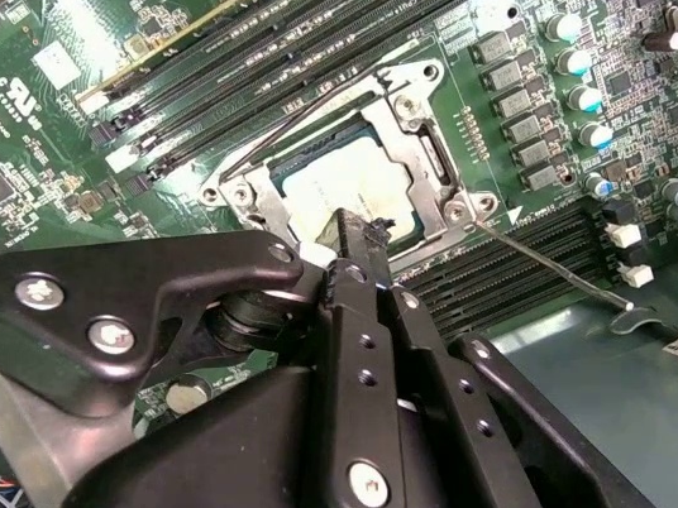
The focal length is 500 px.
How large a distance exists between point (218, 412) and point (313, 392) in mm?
18

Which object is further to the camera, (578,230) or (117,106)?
(578,230)

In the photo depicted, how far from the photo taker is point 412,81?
0.18 meters

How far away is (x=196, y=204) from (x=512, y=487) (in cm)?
15.9

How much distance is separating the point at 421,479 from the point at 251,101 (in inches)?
5.66

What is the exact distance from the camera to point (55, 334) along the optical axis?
0.215 ft

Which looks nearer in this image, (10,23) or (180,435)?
(180,435)

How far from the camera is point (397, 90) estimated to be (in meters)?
0.18

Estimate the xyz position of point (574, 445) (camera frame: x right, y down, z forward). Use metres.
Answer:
(0.046, 0.037, 0.097)

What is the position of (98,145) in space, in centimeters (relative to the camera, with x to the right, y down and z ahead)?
(-9.2, -4.1, 18.6)

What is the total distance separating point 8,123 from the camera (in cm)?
18.2

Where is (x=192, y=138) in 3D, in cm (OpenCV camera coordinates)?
(-5.5, -4.3, 18.5)

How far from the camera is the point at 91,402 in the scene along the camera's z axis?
0.219 feet

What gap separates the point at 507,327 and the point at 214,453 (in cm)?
18.8

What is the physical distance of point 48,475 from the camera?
6.1 centimetres

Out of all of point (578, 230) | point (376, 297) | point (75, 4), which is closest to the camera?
point (376, 297)

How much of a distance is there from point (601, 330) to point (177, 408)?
19.4 centimetres

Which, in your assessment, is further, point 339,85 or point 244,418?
point 339,85

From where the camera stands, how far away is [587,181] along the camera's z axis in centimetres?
19.9

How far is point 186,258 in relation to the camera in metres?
0.10

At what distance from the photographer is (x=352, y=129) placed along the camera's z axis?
0.605 feet

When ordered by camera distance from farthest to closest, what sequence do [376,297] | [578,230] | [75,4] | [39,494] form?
[578,230] → [75,4] → [376,297] → [39,494]

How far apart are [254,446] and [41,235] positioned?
17.7 centimetres
